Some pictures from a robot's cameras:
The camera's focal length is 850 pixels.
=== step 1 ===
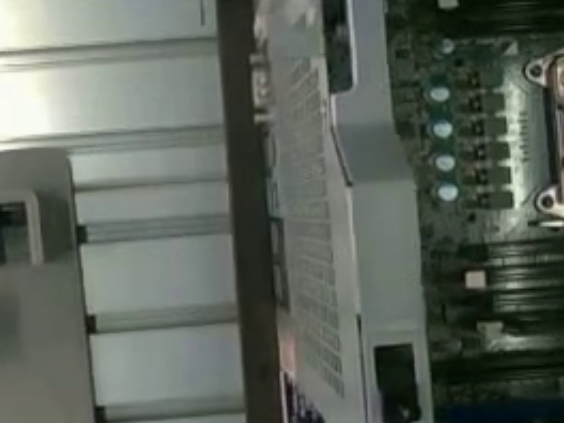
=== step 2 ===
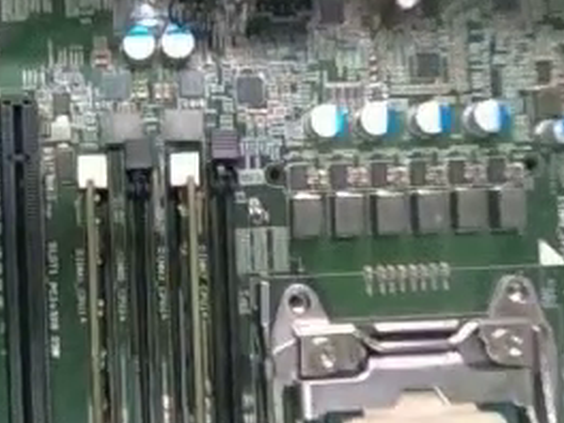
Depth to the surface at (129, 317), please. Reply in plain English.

I'd estimate 8.1 inches.

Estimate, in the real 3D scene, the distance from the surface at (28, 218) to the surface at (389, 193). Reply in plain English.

Roughly 3.5 inches.

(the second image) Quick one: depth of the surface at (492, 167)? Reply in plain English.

8.8 inches or so.

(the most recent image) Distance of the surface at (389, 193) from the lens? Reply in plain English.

8.5 inches.

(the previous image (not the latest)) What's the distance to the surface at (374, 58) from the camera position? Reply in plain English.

About 8.9 inches from the camera.

